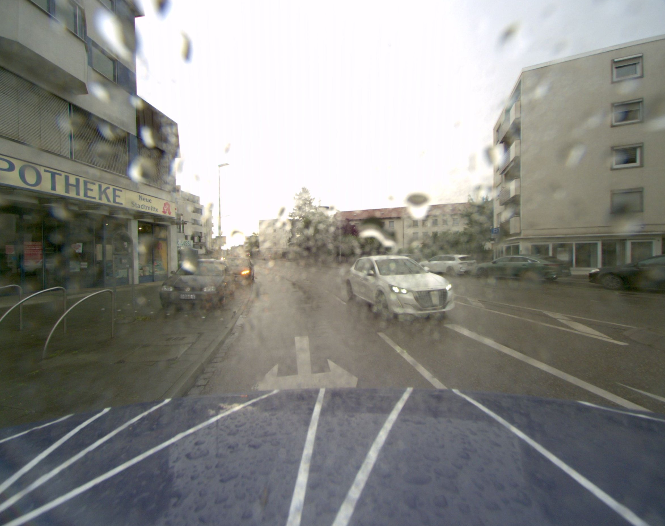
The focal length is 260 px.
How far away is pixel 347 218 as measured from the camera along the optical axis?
50461 mm

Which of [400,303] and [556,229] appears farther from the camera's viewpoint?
[556,229]

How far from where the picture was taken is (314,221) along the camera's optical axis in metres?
44.5

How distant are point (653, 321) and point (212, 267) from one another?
11.7 meters

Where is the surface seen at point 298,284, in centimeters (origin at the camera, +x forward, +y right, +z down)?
(1445, -193, 118)

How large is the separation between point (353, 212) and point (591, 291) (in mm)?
52757

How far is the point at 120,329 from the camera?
5403 mm

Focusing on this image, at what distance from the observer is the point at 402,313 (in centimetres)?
598

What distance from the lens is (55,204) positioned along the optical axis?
8.05m

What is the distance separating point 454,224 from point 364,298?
51.3m

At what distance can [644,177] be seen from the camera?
1647 centimetres

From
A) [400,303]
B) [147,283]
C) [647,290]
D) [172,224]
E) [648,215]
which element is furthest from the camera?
[648,215]

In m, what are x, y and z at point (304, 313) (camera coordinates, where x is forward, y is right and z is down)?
(7.42, -0.83, 1.46)

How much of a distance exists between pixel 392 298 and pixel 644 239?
20815mm

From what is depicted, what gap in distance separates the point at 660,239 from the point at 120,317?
1076 inches

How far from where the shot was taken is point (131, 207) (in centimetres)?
1129

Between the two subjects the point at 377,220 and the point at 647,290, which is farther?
the point at 377,220

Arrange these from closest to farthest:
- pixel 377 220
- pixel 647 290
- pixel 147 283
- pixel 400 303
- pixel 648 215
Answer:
1. pixel 400 303
2. pixel 647 290
3. pixel 147 283
4. pixel 648 215
5. pixel 377 220

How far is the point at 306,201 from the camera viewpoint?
5724cm

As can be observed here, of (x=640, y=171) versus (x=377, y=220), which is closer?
(x=640, y=171)

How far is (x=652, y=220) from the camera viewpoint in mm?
16462

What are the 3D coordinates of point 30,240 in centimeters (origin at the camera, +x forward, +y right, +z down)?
(1378, -1688, -125)

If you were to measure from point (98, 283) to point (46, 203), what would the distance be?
11.6ft
